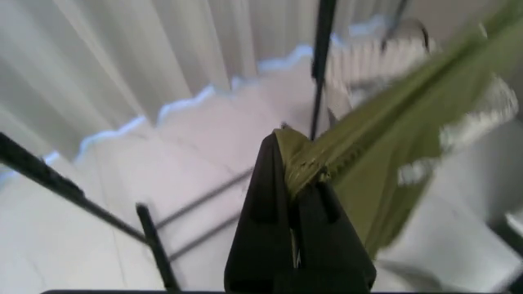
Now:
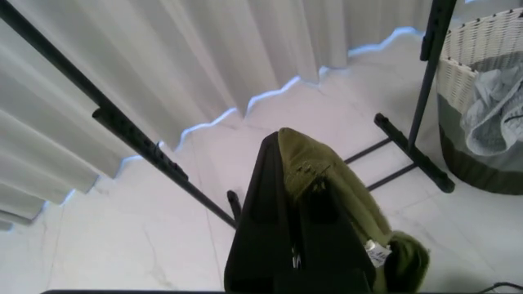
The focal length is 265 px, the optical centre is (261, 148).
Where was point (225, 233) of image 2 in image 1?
[134, 251]
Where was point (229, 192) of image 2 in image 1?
[138, 205]
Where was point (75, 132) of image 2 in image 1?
out of view
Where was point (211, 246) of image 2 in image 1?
[117, 266]
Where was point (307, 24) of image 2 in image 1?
[217, 37]
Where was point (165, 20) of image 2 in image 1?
[56, 17]
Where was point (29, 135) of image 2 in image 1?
out of view
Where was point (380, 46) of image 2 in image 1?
[286, 63]
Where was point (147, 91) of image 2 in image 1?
[34, 95]
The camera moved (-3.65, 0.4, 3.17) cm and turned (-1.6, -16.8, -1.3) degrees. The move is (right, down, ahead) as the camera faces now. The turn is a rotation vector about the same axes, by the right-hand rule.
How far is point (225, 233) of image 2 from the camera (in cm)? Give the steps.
Match in image 1: (134, 251)
Lens distortion: small
Corrected for the turn = (134, 251) rotated by (1.6, 16.8, 1.3) degrees = (219, 232)
Shift in x = 219 − 225 = -6 px, too small to triangulate
Estimated depth ≈ 106.7 cm
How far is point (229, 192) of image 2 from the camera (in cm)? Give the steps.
Match in image 1: (138, 205)
Lens distortion: small
Corrected for the turn = (138, 205) rotated by (1.6, 16.8, 1.3) degrees = (223, 191)
Shift in x = 223 − 229 = -6 px, too small to triangulate
Estimated depth ≈ 112.6 cm
